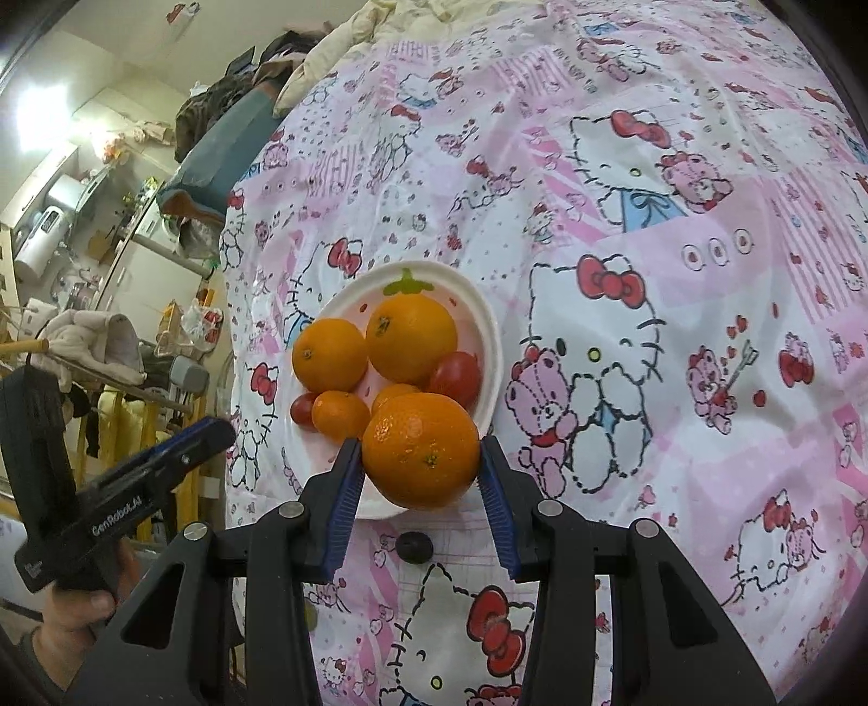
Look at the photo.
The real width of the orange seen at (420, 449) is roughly 4.0 centimeters.
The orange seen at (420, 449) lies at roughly 10.3 centimeters from the camera.
